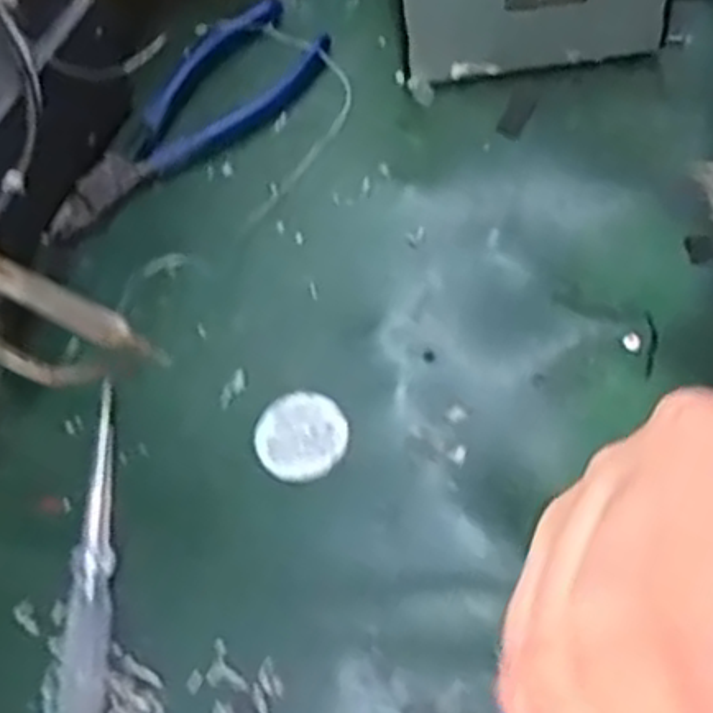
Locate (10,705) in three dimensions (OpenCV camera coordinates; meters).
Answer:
(-0.113, 0.113, 0.385)

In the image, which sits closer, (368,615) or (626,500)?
(626,500)

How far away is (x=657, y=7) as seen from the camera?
445mm

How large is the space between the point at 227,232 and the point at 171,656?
0.170 meters

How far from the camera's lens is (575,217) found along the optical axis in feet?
1.448

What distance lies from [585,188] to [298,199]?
12.8cm

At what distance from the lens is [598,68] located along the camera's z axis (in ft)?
1.560

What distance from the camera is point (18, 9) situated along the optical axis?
0.402 metres

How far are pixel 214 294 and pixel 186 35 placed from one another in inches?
6.08

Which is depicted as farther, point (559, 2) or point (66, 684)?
point (559, 2)

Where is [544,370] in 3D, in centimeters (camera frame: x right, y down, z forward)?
(7.5, 0.4, 41.1)

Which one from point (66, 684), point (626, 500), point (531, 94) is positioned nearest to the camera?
point (626, 500)

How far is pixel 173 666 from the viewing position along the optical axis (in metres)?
0.383

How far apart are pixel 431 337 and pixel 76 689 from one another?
17.3 cm

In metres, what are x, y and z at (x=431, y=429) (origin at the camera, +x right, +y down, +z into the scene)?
(0.030, 0.026, 0.407)

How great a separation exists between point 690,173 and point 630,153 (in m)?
0.029

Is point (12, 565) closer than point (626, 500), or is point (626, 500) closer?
point (626, 500)

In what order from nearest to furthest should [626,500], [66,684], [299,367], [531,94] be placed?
[626,500] → [66,684] → [299,367] → [531,94]

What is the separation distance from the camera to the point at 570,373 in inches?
16.06

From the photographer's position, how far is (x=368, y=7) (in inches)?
20.38

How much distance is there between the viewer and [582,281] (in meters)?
0.426

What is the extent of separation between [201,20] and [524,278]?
0.219m

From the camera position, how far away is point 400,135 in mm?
466
